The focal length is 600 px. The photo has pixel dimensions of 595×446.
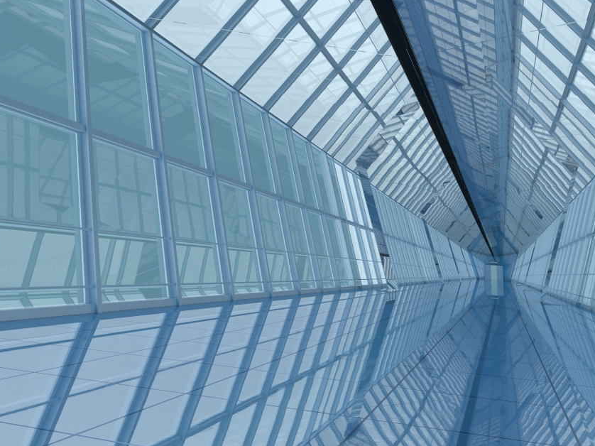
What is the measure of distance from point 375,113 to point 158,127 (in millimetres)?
4780

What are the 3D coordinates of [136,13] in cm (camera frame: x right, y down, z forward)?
(-270, -337, 955)

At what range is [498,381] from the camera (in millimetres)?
4866

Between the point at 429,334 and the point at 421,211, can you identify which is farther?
the point at 421,211

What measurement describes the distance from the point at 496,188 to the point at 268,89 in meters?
12.8

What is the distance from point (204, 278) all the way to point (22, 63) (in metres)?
25.4

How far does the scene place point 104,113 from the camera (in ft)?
139

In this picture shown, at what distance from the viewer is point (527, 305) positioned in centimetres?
1759

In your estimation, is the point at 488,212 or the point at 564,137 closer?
the point at 564,137

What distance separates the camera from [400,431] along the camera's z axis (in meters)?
3.24

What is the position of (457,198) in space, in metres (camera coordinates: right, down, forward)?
(6.70, -1.00, 25.77)

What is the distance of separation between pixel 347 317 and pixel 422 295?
10.3 m

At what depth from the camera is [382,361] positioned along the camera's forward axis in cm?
547

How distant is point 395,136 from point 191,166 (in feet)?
19.1

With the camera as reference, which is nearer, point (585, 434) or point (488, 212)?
point (585, 434)

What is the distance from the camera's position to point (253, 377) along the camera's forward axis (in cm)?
437

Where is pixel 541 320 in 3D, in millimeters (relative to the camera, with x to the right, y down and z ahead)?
(4462, 1707, 11830)

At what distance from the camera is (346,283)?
120ft

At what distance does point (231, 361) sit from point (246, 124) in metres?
33.1

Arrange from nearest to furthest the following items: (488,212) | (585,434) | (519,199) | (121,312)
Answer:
(585,434) < (121,312) < (519,199) < (488,212)

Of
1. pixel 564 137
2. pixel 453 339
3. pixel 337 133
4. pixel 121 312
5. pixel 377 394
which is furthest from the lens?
pixel 337 133

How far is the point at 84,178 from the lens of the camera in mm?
8095

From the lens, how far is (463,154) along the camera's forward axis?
51.3 ft
